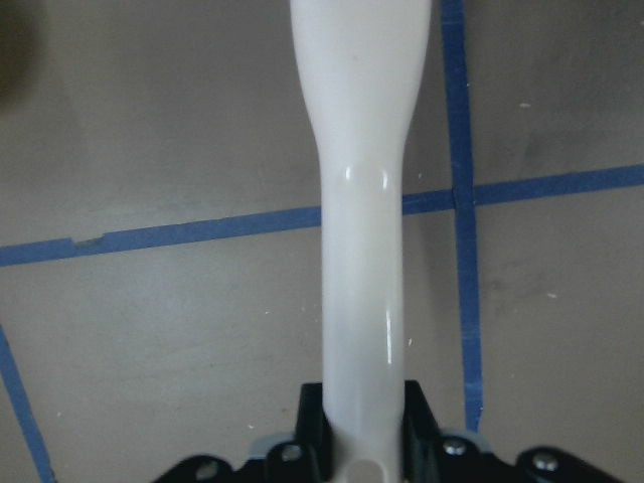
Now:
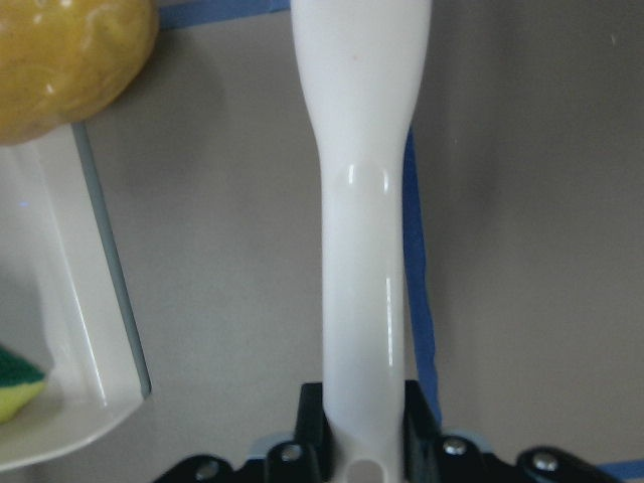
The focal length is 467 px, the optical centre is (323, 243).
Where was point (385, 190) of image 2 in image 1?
moved
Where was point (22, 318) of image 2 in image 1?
out of view
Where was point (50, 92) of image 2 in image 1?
out of view
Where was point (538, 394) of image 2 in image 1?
[44, 156]
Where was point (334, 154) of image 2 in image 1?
moved
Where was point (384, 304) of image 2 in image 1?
moved
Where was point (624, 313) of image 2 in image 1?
[113, 62]
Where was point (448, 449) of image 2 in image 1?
on the gripper
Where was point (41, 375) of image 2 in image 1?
out of view
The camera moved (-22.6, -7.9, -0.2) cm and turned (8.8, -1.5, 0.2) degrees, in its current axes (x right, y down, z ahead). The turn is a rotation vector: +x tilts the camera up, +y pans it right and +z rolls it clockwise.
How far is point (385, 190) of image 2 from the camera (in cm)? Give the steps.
Match in image 1: it moved, so can't triangulate
Depth ≈ 12.6 cm
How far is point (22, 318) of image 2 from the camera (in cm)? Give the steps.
Match in image 1: out of view, so can't triangulate
Depth ≈ 22.2 cm
